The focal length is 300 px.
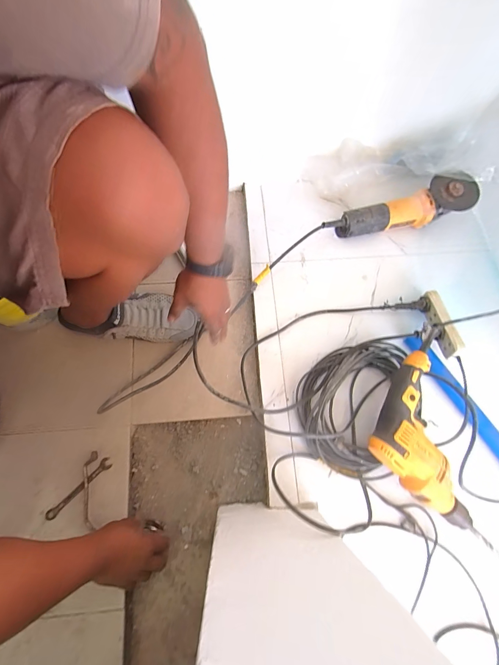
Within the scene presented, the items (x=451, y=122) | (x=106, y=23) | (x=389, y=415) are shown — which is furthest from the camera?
(x=451, y=122)

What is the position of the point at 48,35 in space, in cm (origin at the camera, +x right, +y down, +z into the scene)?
(-11.7, -17.2, 17.4)

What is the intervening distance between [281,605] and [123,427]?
1.382 feet

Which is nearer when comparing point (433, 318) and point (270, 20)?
point (270, 20)

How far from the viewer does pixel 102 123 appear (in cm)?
22.1

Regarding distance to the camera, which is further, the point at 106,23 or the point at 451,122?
the point at 451,122

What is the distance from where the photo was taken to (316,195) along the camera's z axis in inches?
28.27

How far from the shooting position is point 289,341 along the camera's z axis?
621 millimetres

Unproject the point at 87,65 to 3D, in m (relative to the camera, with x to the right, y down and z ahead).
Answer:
(-0.107, -0.176, 0.199)

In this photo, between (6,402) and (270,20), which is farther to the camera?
(6,402)

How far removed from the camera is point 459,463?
0.550 metres

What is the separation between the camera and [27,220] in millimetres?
238

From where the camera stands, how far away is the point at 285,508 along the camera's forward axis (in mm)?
536

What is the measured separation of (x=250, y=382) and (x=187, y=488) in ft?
0.791

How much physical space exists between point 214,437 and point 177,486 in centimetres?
11.7

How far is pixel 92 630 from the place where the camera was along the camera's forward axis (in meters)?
0.501

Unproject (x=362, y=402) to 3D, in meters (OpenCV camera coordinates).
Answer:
(0.224, 0.138, 0.594)

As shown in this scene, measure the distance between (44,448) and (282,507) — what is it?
0.466 meters

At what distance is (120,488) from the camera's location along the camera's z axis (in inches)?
21.69

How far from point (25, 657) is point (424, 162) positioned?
1247 mm

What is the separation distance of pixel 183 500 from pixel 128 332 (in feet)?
1.127

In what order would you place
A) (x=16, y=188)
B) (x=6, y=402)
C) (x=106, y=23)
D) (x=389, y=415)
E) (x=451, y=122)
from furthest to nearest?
(x=451, y=122) > (x=6, y=402) > (x=389, y=415) > (x=16, y=188) > (x=106, y=23)

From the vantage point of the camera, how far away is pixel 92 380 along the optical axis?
2.075 ft
